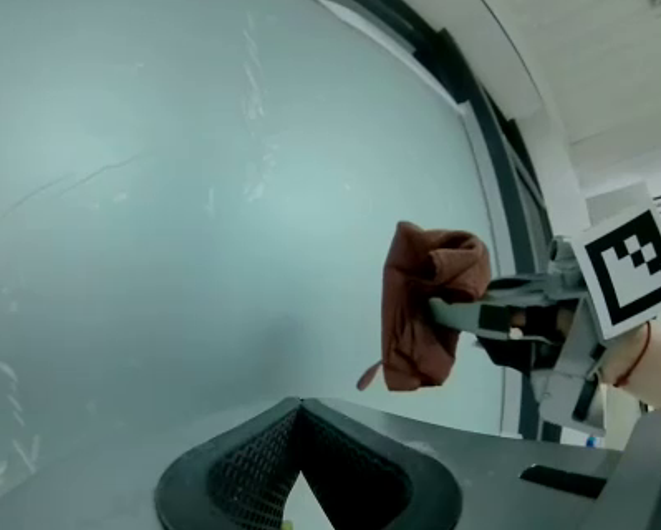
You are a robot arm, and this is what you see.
In camera coordinates, point [148, 322] has a depth of 18.7 centimeters.
In the depth comparison of point [373, 234] and point [237, 267], the closer one is point [237, 267].
distance from point [373, 234] to point [259, 254] is roughly 19.8 centimeters
